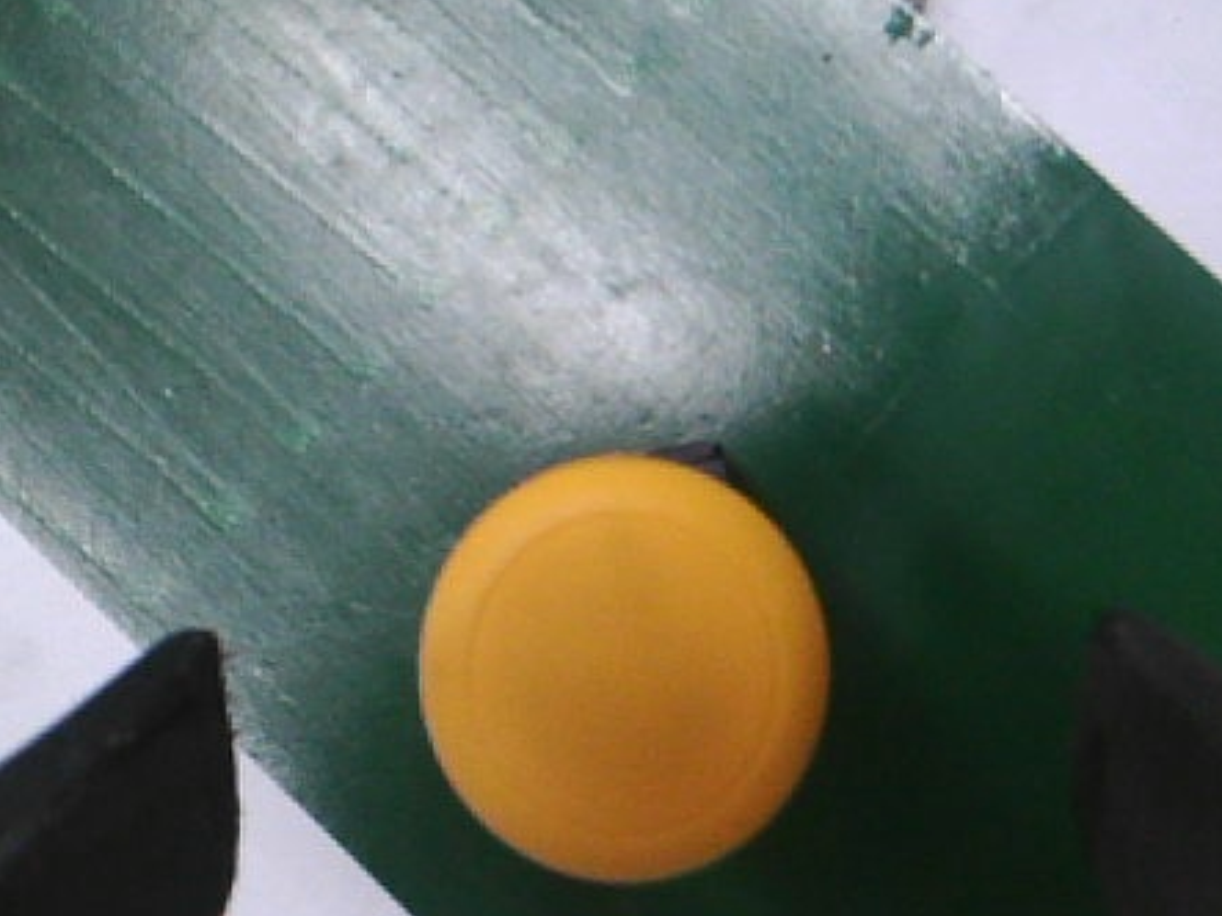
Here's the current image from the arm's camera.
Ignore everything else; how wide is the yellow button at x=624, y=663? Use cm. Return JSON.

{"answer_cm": 3.7}

